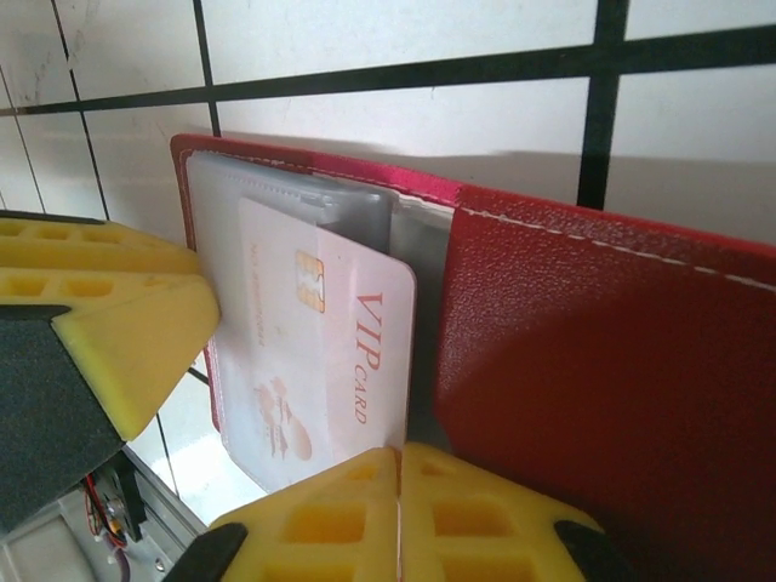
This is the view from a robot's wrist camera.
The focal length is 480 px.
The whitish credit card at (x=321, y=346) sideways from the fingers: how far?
16 millimetres to the left

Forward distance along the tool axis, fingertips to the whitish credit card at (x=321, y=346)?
15 millimetres

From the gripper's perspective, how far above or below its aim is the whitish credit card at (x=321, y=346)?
19 millimetres up

